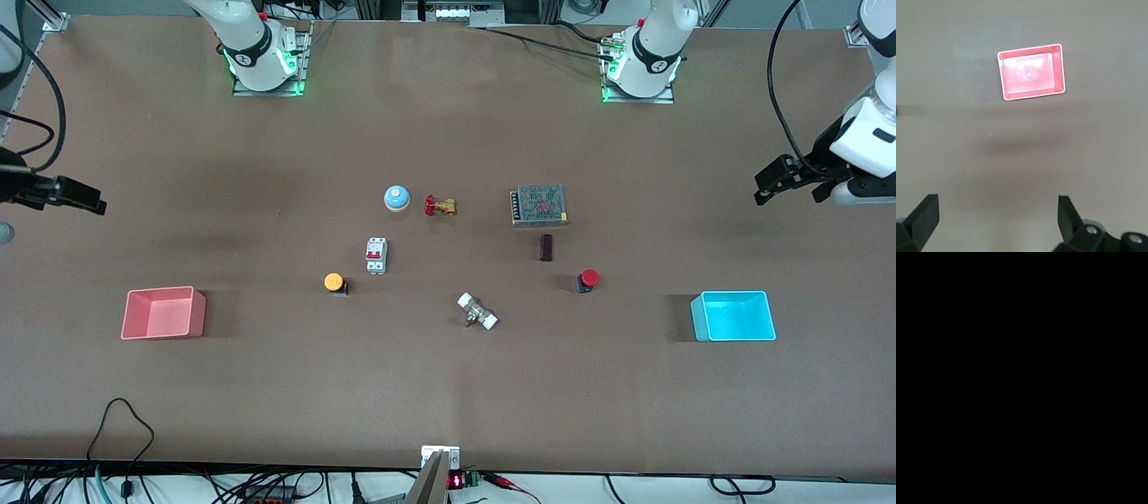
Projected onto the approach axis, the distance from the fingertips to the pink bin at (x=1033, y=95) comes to 345 mm.
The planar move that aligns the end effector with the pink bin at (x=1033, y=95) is 63 mm right and 96 mm up.
